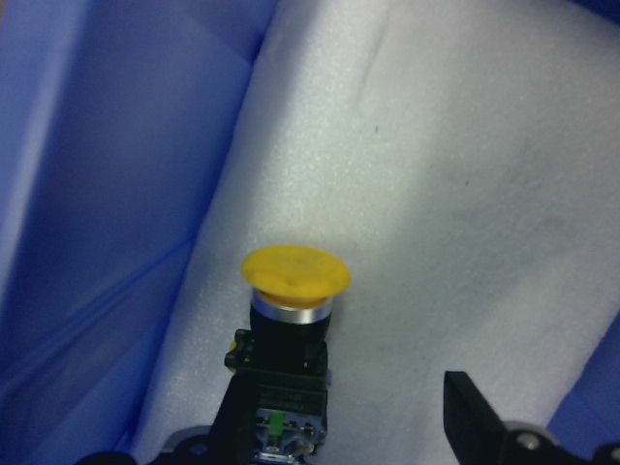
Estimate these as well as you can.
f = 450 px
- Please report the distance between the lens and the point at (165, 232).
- about 5.6 in
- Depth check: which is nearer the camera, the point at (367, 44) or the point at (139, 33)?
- the point at (139, 33)
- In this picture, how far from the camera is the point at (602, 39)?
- about 6.3 in
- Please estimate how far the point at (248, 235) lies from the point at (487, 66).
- about 4.3 in
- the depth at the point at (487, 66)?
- about 6.4 in
